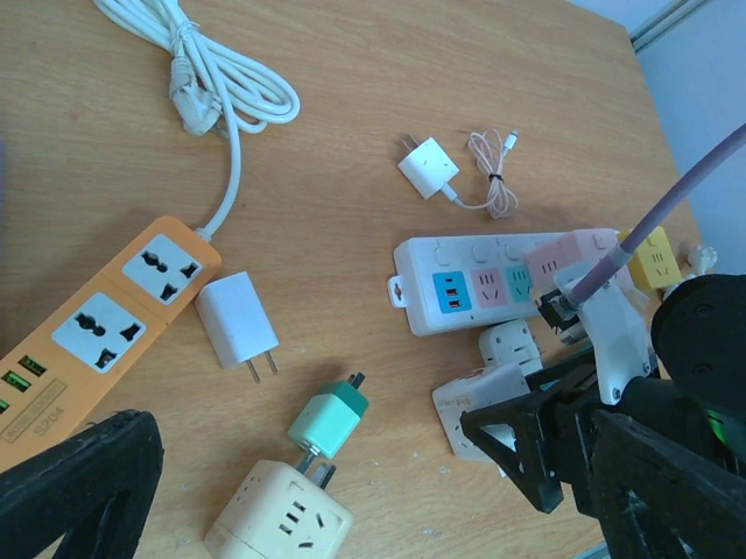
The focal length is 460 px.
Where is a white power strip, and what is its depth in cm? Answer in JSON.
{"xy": [457, 282], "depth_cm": 38.1}
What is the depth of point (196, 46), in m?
0.34
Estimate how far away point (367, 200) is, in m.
0.40
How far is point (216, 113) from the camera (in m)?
0.32
